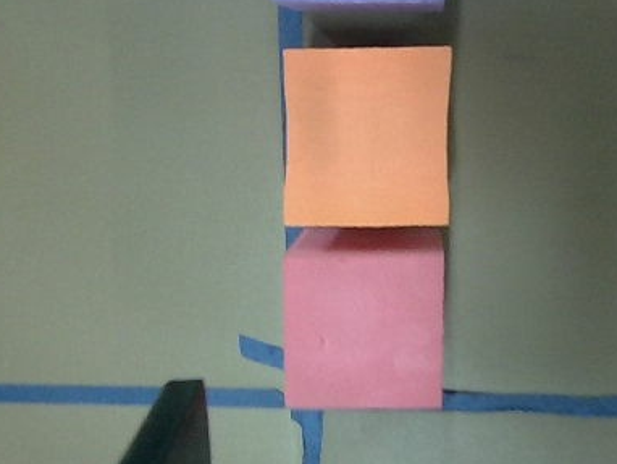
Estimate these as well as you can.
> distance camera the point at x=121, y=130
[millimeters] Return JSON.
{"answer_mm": 332}
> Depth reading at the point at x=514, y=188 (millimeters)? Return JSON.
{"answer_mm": 312}
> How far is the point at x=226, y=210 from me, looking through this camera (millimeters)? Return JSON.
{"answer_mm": 333}
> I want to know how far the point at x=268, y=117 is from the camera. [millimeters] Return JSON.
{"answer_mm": 321}
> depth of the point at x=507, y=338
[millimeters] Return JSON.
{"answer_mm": 328}
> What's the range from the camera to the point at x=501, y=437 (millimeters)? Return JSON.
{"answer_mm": 338}
